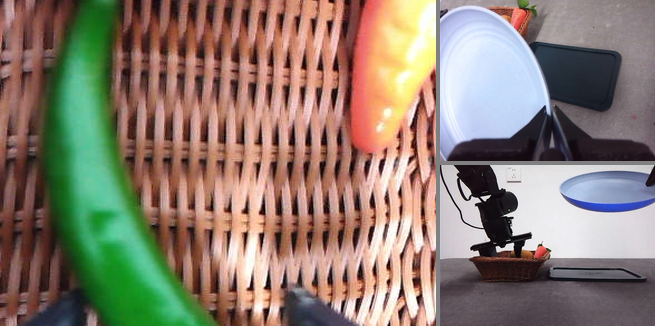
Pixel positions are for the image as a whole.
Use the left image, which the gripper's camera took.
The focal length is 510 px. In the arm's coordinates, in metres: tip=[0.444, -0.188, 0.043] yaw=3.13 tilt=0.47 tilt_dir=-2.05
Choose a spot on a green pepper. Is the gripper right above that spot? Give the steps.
Green pepper: pixel (134, 289)
Where the gripper would land: (186, 301)
Offset right in the picture: about -0.015 m
Offset up in the picture: about 0.004 m
Picture right, in the arm's axes = (cos(yaw), sin(yaw)) = (cos(3.13), sin(3.13)) = (-1.000, 0.012)
Picture up, in the arm's axes = (-sin(yaw), cos(yaw)) = (-0.012, -1.000)
Move = offset right * picture right + offset up * picture up = -0.015 * (-1.000, 0.012) + 0.004 * (-0.012, -1.000) = (0.015, -0.004) m
Goal = tip + move = (0.444, -0.188) + (0.015, -0.004) = (0.459, -0.192) m
Distance to move = sqrt(0.015^2 + (-0.004)^2) = 0.016 m
Lined up (within 0.02 m)? 0.016 < 0.02, so yes
